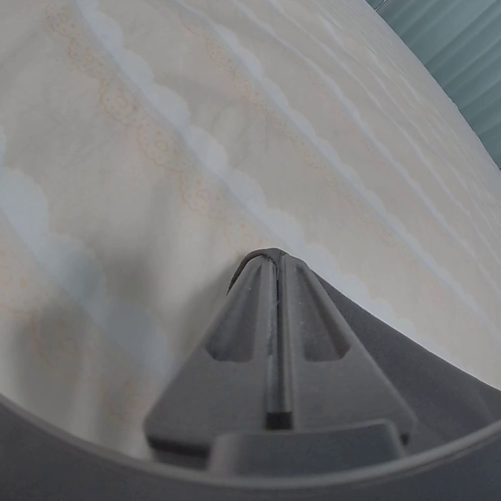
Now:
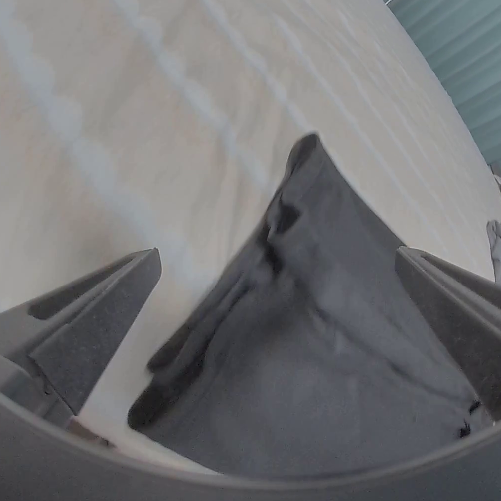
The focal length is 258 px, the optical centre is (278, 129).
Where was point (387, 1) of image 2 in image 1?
[376, 7]
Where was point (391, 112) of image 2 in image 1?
[401, 143]
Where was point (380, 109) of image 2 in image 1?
[388, 143]
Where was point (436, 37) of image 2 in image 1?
[432, 41]
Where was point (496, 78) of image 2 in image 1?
[499, 78]
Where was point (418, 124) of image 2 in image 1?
[434, 149]
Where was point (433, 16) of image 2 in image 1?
[427, 19]
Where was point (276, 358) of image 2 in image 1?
out of view
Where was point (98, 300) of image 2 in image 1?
on the gripper
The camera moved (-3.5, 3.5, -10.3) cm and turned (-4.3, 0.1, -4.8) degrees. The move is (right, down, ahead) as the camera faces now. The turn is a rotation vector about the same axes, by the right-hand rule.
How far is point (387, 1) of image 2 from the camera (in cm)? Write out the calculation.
Same point in image 1: (376, 7)
Lens distortion: too large to triangulate
Depth by eye ≈ 140.2 cm
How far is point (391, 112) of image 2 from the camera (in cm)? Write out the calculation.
Same point in image 1: (401, 143)
Lens distortion: too large to triangulate
Depth by eye ≈ 39.8 cm
